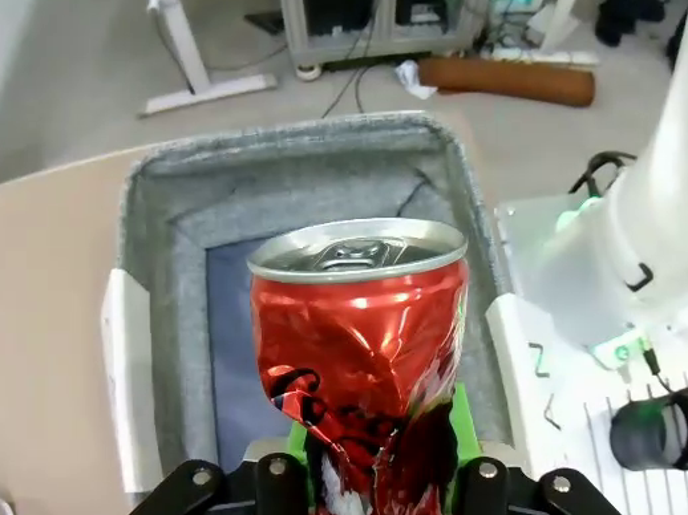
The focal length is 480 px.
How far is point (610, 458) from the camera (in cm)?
44.8
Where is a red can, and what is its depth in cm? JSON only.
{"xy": [359, 300], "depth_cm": 9.8}
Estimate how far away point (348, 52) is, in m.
1.383
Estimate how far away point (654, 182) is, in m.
0.284
